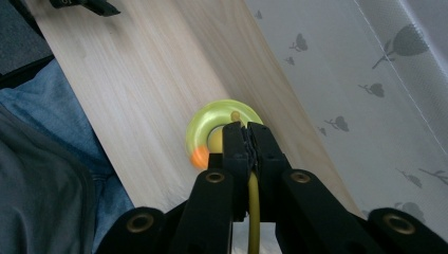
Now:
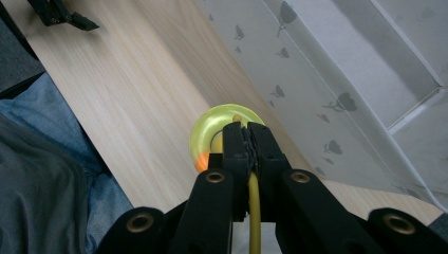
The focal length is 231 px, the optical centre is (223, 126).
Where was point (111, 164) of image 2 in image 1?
[125, 178]
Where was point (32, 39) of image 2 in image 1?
[41, 21]
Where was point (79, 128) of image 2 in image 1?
[90, 130]
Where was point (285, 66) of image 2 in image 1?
[368, 102]
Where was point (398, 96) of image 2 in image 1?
out of view
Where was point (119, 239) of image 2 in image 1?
on the gripper
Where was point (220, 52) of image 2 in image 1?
[262, 57]
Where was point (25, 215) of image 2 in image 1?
[25, 233]
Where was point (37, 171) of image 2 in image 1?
[40, 182]
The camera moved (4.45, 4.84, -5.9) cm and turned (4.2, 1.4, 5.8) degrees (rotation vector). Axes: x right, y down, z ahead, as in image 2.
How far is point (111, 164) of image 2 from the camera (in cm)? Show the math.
In image 1: (125, 178)
Lens distortion: small
With the camera's turn undone = (125, 178) rotated by (-4.2, -1.4, -5.8) degrees = (123, 207)
Disparity in y = 207 − 164 = 43 px
Pixels from centre = 207 − 126 = 81 px
Depth = (focal length × move down − pixels from centre × move ahead) / disparity = (231 × 4.84 − 81 × (-5.9)) / 43 = (1118.04 − (-477.9)) / 43 = 1595.94 / 43 = 37.1 cm
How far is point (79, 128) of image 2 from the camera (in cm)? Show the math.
In image 1: (90, 130)
Lens distortion: small
With the camera's turn undone = (90, 130) rotated by (-4.2, -1.4, -5.8) degrees = (84, 161)
Disparity in y = 161 − 128 = 33 px
Pixels from centre = 161 − 126 = 35 px
Depth = (focal length × move down − pixels from centre × move ahead) / disparity = (231 × 4.84 − 35 × (-5.9)) / 33 = (1118.04 − (-206.5)) / 33 = 1324.54 / 33 = 40.1 cm
